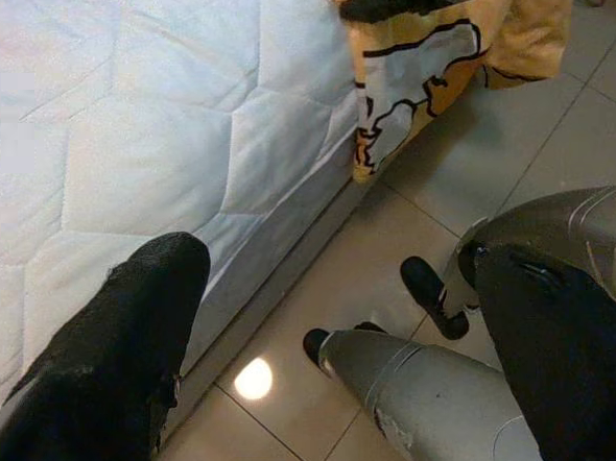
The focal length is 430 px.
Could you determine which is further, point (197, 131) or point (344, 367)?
point (344, 367)

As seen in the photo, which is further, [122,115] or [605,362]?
[122,115]

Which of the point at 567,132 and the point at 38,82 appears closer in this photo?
the point at 38,82

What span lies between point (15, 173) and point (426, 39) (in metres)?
0.382

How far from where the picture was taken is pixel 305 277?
2.814ft

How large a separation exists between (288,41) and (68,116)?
0.187 m

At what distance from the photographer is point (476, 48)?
47.2cm

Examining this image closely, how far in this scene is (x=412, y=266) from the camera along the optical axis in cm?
86.7

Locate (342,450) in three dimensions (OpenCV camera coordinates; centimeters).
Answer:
(6.3, 39.5, 76.8)

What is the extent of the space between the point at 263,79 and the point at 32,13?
19.2 centimetres

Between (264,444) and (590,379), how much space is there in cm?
80.1

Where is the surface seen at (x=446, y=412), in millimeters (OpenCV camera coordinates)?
(87, 115, 268)

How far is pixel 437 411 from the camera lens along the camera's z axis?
0.898 ft

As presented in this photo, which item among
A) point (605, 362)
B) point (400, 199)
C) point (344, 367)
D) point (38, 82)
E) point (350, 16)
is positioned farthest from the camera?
point (400, 199)

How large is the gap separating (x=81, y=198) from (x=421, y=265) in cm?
69.4

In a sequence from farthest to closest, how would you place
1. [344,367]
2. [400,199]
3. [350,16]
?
[400,199], [344,367], [350,16]

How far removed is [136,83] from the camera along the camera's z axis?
327 mm

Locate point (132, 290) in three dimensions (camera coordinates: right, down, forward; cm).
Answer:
(-3.0, 1.0, 7.2)

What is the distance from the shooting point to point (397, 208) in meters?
0.909

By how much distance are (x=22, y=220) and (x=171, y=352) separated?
277 mm

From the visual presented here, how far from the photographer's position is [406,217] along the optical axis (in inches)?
35.58

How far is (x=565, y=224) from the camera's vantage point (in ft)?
1.299

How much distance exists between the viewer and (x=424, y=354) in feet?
1.085
